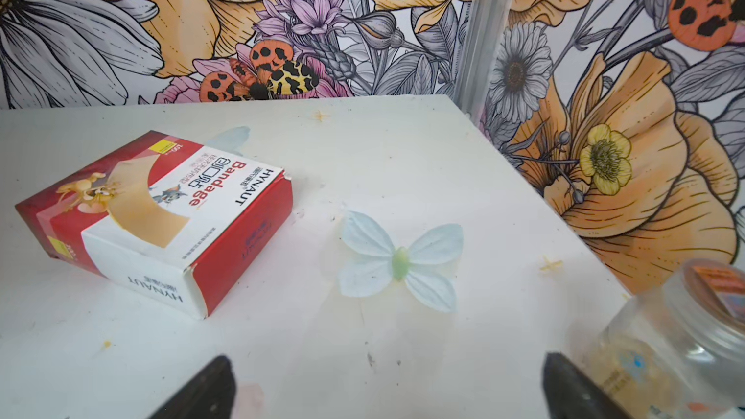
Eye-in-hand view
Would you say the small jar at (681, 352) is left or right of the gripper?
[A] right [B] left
[A]
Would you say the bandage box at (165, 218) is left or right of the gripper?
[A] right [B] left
[B]
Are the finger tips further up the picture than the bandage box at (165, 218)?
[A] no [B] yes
[A]
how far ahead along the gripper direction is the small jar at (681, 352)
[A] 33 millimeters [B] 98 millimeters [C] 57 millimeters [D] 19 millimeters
[A]
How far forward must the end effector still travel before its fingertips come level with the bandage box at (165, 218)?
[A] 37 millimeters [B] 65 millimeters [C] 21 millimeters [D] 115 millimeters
[D]
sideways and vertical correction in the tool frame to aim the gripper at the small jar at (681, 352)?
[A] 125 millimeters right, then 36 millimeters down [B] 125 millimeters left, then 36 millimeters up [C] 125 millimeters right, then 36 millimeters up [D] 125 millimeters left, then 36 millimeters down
[A]
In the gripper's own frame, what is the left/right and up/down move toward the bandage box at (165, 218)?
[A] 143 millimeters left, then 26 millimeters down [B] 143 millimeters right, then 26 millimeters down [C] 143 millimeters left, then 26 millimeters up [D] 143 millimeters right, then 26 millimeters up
[A]
